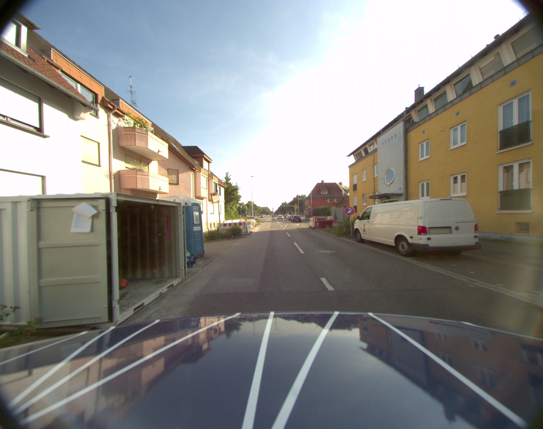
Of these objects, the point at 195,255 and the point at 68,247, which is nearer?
the point at 68,247

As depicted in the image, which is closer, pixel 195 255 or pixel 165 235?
pixel 165 235

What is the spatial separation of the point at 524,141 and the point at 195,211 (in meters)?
13.7

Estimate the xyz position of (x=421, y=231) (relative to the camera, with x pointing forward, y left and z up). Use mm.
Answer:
(5713, -4459, -451)

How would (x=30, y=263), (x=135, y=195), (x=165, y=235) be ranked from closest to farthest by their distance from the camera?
(x=30, y=263) < (x=165, y=235) < (x=135, y=195)

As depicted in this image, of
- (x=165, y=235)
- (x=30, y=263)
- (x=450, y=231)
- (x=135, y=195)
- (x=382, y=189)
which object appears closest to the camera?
(x=30, y=263)

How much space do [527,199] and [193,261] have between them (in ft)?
44.9

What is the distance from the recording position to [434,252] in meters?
5.67

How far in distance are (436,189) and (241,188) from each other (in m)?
31.1

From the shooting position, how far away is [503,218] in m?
8.72

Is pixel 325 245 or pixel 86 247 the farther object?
pixel 325 245

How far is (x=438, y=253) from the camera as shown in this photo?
559 centimetres

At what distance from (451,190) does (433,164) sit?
218cm

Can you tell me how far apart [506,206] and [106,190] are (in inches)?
814

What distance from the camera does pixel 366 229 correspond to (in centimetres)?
901

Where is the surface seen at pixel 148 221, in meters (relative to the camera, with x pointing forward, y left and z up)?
(4.48, 2.93, -0.12)

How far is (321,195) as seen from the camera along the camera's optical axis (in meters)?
51.8

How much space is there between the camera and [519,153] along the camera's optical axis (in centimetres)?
812

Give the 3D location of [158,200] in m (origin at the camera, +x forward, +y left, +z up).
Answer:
(16.47, 9.90, 1.42)

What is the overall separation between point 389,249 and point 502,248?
402 centimetres

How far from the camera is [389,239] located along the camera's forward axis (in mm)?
7199

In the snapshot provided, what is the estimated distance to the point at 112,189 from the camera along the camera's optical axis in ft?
38.9

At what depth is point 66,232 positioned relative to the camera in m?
2.49
